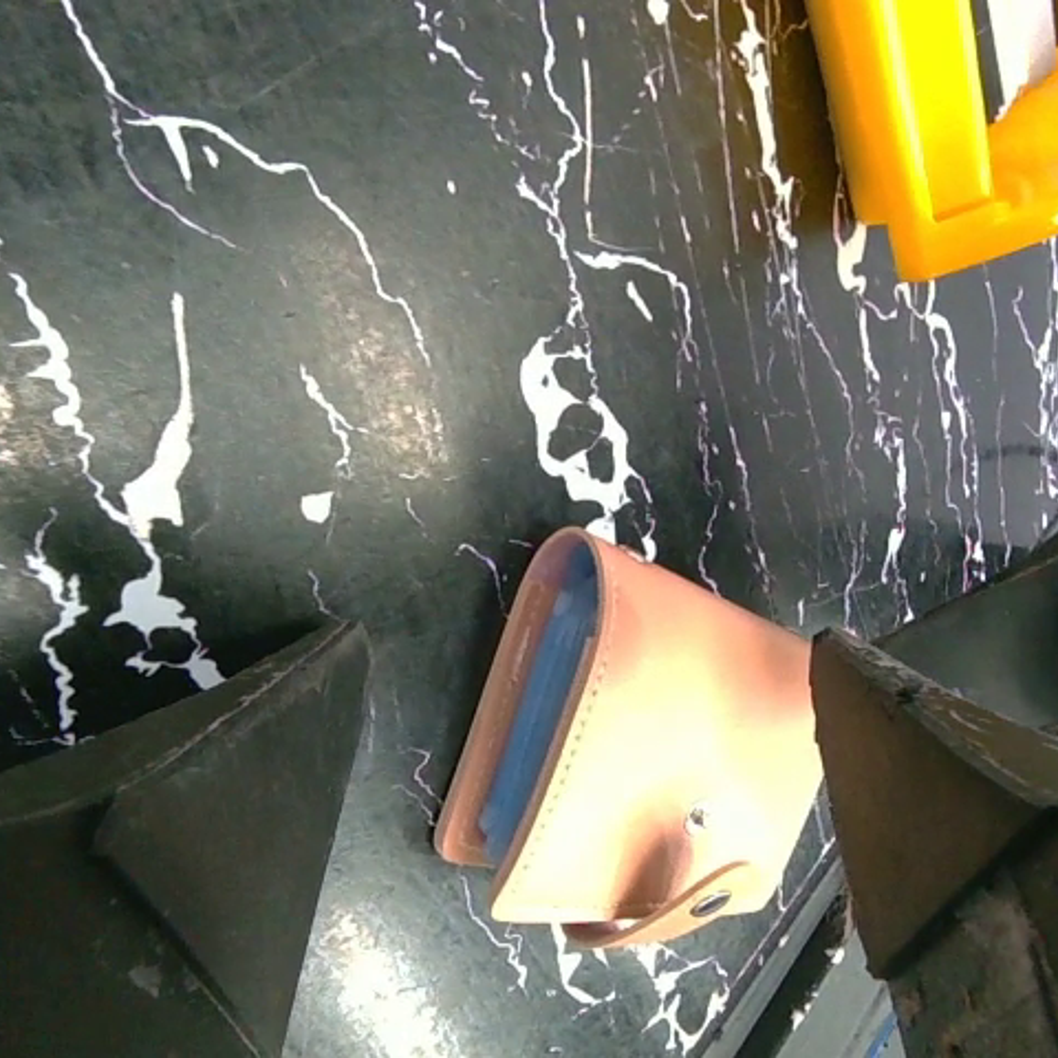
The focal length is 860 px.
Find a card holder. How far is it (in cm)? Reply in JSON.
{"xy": [635, 783], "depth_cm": 18.1}
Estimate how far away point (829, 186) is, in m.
0.25
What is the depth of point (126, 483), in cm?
12.4
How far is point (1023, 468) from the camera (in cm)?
39.0
